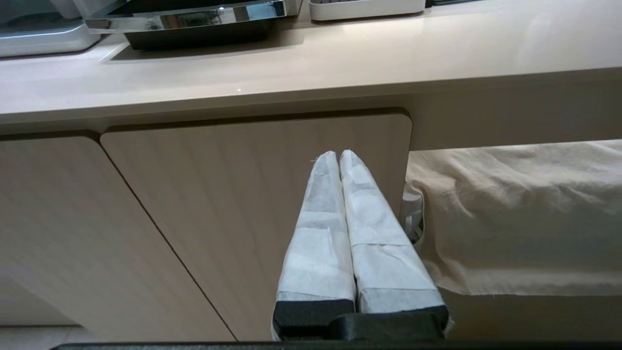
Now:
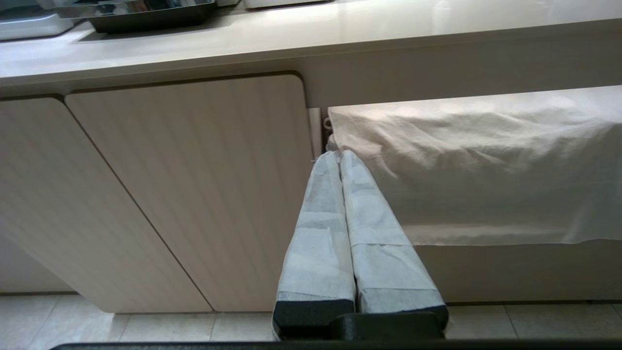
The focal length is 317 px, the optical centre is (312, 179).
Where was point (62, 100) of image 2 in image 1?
[97, 139]
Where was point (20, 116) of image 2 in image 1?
[41, 157]
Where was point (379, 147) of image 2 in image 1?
[452, 181]
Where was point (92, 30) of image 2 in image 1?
[126, 44]
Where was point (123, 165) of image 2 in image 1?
[163, 211]
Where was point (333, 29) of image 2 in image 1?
[449, 54]
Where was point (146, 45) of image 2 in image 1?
[201, 68]
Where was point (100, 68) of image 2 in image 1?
[149, 101]
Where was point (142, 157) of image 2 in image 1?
[189, 204]
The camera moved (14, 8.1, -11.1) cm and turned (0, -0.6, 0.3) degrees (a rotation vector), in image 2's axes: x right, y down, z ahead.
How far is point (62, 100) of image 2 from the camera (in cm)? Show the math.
Same point in image 1: (97, 139)
Lens distortion: small
With the camera's turn undone = (97, 139) rotated by (0, 0.6, -0.3) degrees = (102, 140)
Disparity in x = 102 - 62 = 40 px
Pixels from centre = 102 - 312 = -210 px
Depth = (focal length * move right - pixels from centre * move ahead) / disparity = (317 * 14 - (-210) * (-11.1)) / 40 = (4438 - 2331) / 40 = 2107 / 40 = 52.7 cm
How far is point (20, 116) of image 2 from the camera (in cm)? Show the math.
Same point in image 1: (41, 157)
Lens distortion: small
With the camera's turn undone = (41, 157) rotated by (0, 0.6, -0.3) degrees = (47, 159)
Disparity in y = 159 - 116 = 43 px
Pixels from centre = 159 - 179 = -20 px
Depth = (focal length * move down - pixels from centre * move ahead) / disparity = (317 * 8.1 - (-20) * (-11.1)) / 43 = (2567.7 - 222) / 43 = 2345.7 / 43 = 54.6 cm
